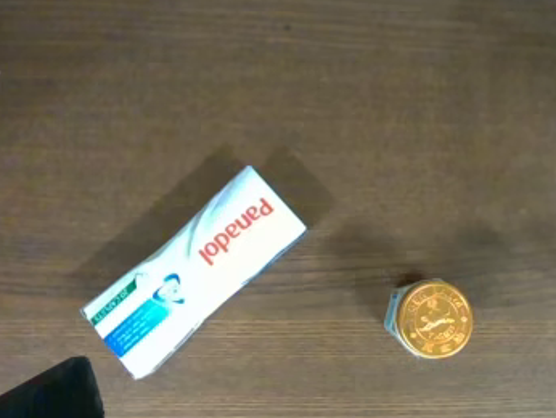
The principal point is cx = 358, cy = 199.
**Question:** What is the vector from the point where the gripper's fingertips close together to the small jar? Camera axes: x forward, y left, z up. Unit: m.
**Answer:** [0.173, -0.037, -0.029]

